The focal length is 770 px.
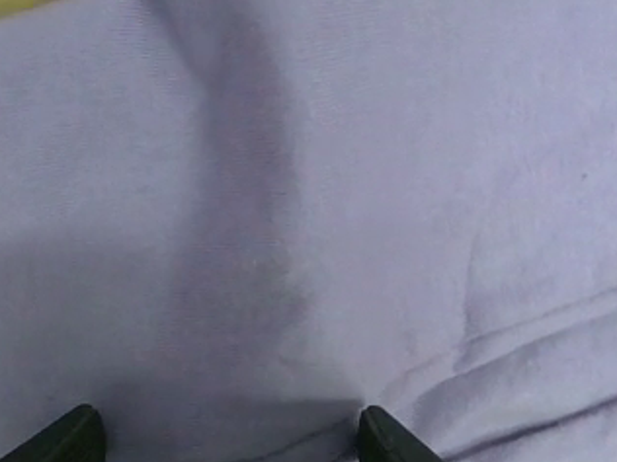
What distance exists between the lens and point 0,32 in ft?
0.422

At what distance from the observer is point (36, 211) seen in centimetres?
13.6

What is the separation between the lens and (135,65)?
0.139 m

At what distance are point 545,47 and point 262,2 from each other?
0.063m

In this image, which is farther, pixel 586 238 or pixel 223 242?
pixel 586 238

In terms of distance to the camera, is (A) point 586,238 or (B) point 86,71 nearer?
(B) point 86,71

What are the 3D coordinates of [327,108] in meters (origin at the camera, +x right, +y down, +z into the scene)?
(0.003, -0.023, 0.150)

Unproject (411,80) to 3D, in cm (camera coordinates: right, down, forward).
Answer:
(2.0, -2.9, 15.7)

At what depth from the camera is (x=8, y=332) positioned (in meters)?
0.138

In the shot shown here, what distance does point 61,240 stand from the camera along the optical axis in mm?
138

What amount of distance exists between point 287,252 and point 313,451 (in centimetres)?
4.7

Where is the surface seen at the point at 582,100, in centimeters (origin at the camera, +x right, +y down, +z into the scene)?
(5.8, -2.7, 17.2)

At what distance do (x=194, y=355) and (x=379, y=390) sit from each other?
0.142ft

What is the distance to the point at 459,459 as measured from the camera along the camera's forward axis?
17.7cm

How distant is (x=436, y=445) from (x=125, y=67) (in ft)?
0.348

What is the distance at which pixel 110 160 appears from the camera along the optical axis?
0.460 feet

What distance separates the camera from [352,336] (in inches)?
6.34

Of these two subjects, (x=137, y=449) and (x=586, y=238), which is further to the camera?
(x=586, y=238)

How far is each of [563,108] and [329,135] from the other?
5.4 cm

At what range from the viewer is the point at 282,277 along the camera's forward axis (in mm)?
151

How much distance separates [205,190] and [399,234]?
0.043m
